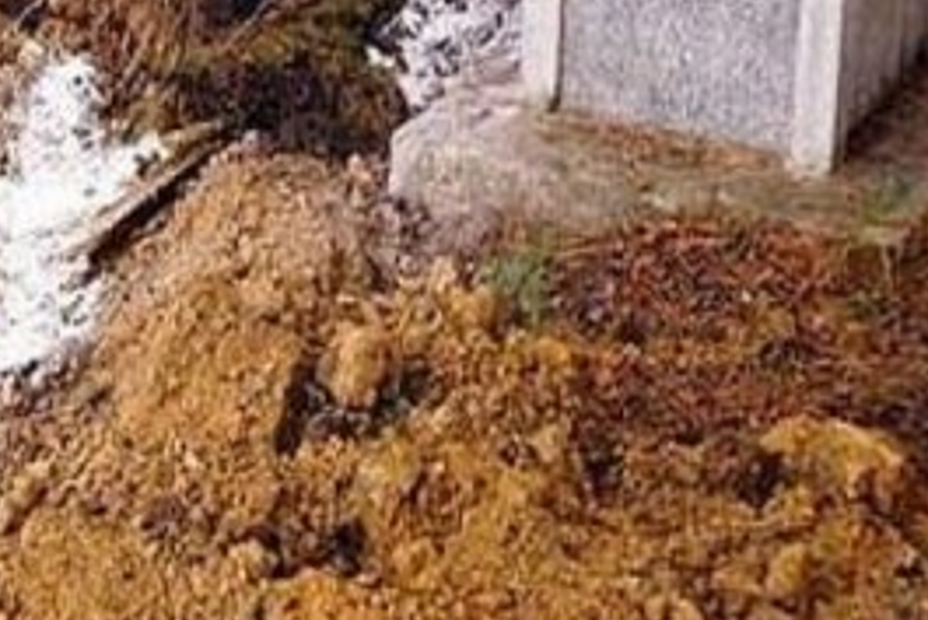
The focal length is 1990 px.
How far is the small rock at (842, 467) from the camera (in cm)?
418.4
